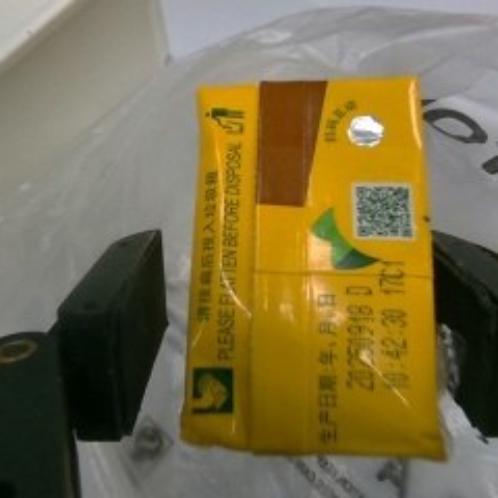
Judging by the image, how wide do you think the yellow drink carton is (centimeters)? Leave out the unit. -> 3.9
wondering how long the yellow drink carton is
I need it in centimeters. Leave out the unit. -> 6.2
